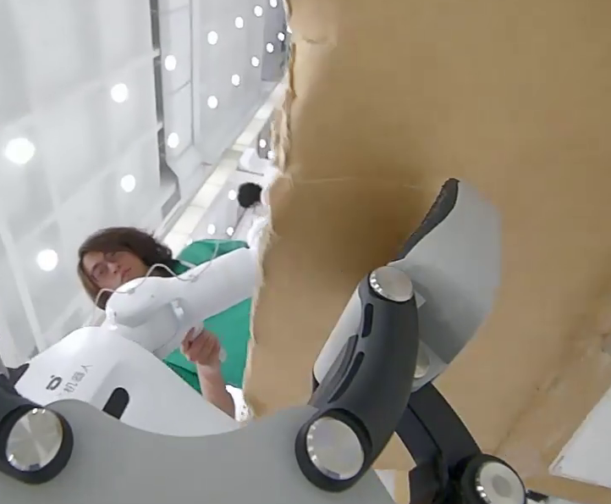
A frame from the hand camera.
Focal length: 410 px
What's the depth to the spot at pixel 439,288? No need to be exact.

9 centimetres

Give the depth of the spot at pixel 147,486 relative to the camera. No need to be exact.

6 centimetres

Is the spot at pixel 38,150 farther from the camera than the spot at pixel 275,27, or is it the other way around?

The spot at pixel 275,27

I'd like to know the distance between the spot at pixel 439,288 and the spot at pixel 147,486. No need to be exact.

6 centimetres

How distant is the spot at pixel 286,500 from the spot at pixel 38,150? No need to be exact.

409 centimetres

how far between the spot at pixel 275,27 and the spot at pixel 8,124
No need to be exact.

478 centimetres

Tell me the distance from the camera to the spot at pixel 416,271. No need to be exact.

10 centimetres

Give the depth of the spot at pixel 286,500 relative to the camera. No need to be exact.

6 centimetres

